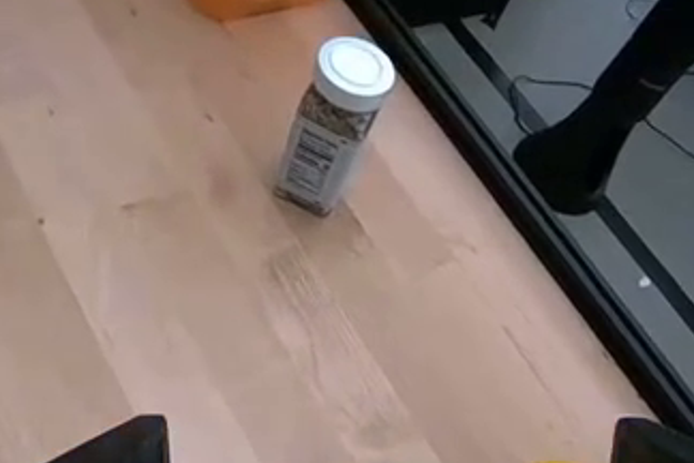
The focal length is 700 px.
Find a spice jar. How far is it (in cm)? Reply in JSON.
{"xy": [352, 76], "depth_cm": 37.4}
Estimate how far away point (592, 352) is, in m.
0.467
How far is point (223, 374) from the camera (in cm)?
38.7
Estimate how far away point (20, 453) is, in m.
0.339
